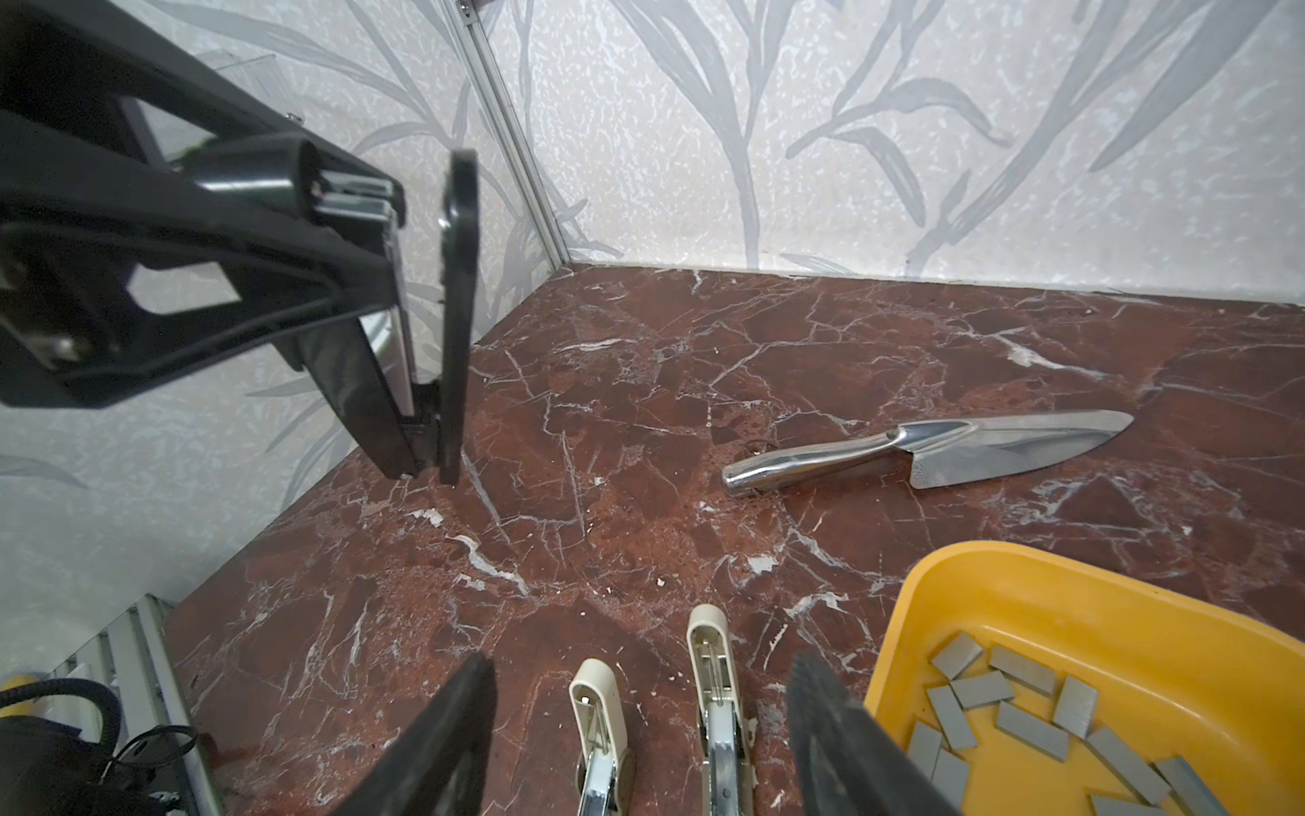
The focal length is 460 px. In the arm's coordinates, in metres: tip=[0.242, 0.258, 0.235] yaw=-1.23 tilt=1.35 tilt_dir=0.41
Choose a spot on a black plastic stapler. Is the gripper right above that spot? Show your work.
Black plastic stapler: pixel (459, 318)
Going straight down, the gripper lands: below the image
Offset right in the image ≈ -0.039 m
Offset up in the image ≈ 0.082 m
Image right, in the arm's axes = (cos(yaw), sin(yaw)) = (cos(-1.23), sin(-1.23)) = (0.334, -0.942)
Image up, in the arm's axes = (-sin(yaw), cos(yaw)) = (0.942, 0.334)
Move = offset right × image right + offset up × image up = -0.039 × (0.334, -0.942) + 0.082 × (0.942, 0.334) = (0.064, 0.064) m
New position = tip + move = (0.242, 0.258) + (0.064, 0.064) = (0.306, 0.322) m
Distance to move = √(0.064² + 0.064²) = 0.091 m
Lined up (within 0.02 m)? 0.091 ≥ 0.02, so no
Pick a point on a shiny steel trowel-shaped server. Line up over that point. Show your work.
Shiny steel trowel-shaped server: pixel (989, 449)
Going straight down, the gripper lands: below the image
Offset right in the image ≈ 0.209 m
Offset up in the image ≈ 0.197 m
Image right, in the arm's axes = (cos(yaw), sin(yaw)) = (cos(-1.23), sin(-1.23)) = (0.334, -0.942)
Image up, in the arm's axes = (-sin(yaw), cos(yaw)) = (0.942, 0.334)
Move = offset right × image right + offset up × image up = 0.209 × (0.334, -0.942) + 0.197 × (0.942, 0.334) = (0.255, -0.131) m
New position = tip + move = (0.242, 0.258) + (0.255, -0.131) = (0.497, 0.127) m
Distance to move = √(0.255² + (-0.131)²) = 0.287 m
Lined up before moving (within 0.02 m)? 0.287 ≥ 0.02, so no
